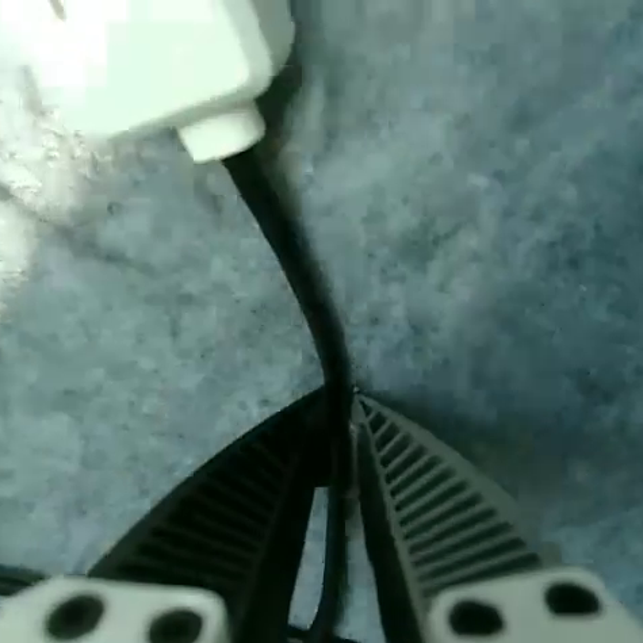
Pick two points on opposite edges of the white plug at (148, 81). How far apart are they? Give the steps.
True size ≈ 3.3 cm
Opposite edges: (39, 81), (270, 81)
Apparent size = 270 - 39 = 231 px
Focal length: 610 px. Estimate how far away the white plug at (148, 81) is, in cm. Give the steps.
Distance = focal length * true size / apparent size = 610 * 3.3 / 231 = 8.7 cm
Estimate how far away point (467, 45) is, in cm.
8.5
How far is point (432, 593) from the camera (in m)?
0.079
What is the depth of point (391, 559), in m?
0.087
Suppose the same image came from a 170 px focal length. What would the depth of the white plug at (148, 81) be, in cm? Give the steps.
Distance = focal length * true size / apparent size = 170 * 3.3 / 231 = 2.4 cm
